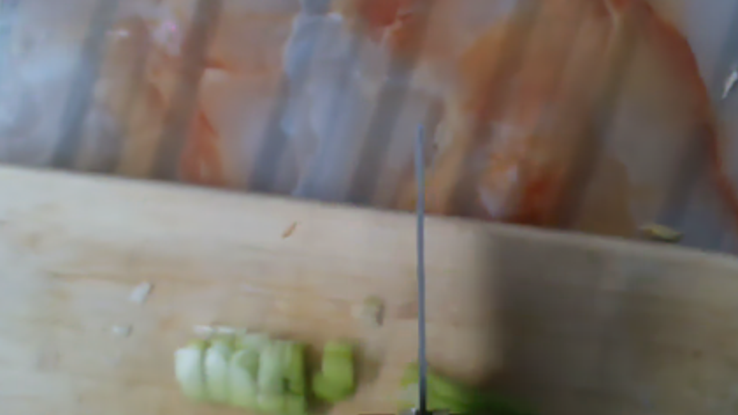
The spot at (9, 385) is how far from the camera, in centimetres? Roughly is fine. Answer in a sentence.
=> The spot at (9, 385) lies at roughly 33 cm from the camera.
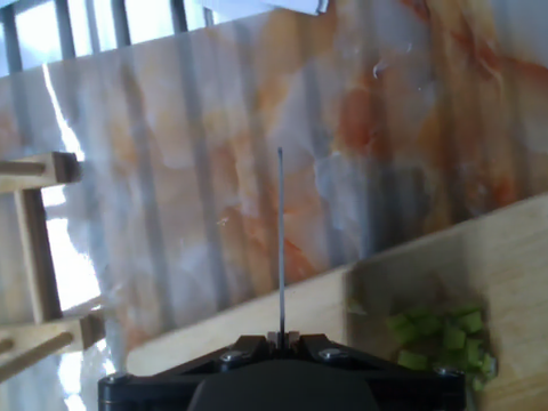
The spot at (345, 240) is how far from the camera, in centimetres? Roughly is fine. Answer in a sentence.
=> The spot at (345, 240) lies at roughly 33 cm from the camera.
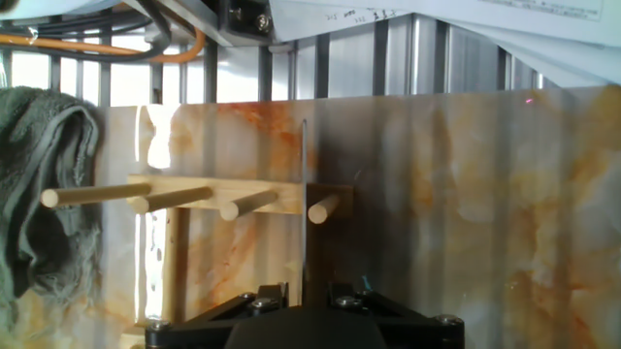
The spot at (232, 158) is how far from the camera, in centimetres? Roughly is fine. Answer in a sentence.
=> The spot at (232, 158) lies at roughly 31 cm from the camera.
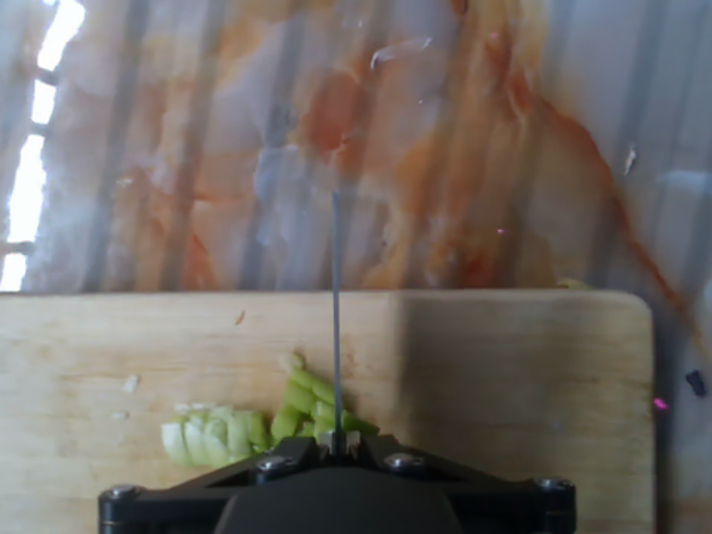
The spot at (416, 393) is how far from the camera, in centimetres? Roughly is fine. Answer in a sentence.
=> The spot at (416, 393) lies at roughly 30 cm from the camera.
